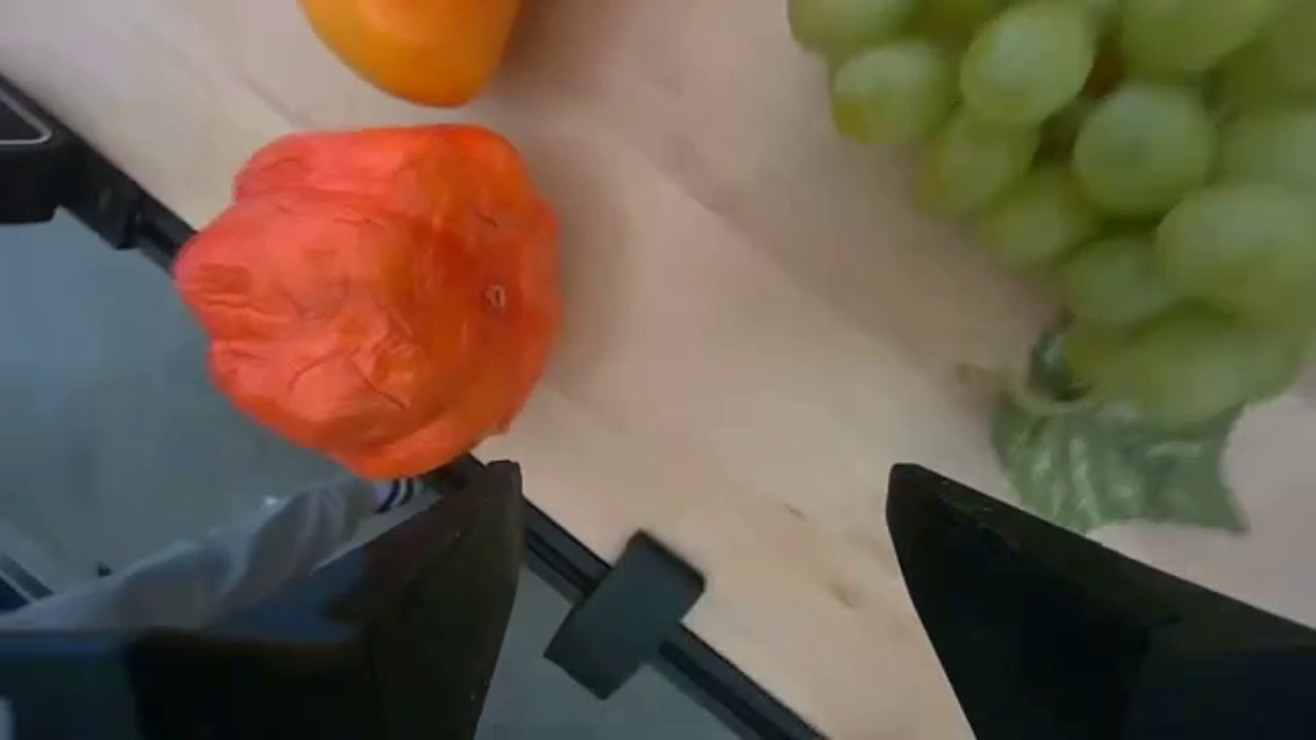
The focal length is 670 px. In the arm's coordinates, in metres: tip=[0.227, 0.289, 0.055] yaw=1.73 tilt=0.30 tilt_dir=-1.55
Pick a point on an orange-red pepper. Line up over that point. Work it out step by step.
Orange-red pepper: at (381, 288)
Where the gripper would land: (774, 365)
Error right in the image ≈ -0.063 m
Error up in the image ≈ 0.028 m
Image right, in the arm's axes = (cos(yaw), sin(yaw)) = (cos(1.73), sin(1.73)) = (-0.159, 0.987)
Image up, in the arm's axes = (-sin(yaw), cos(yaw)) = (-0.987, -0.159)
Move = error right · image right + error up · image up = -0.063 · (-0.159, 0.987) + 0.028 · (-0.987, -0.159) = (-0.018, -0.067) m
Target = tip + move = (0.227, 0.289) + (-0.018, -0.067) = (0.209, 0.222) m
Distance to move = √((-0.018)² + (-0.067)²) = 0.069 m
Lined up to begin with (within 0.02 m)? 0.069 ≥ 0.02, so no
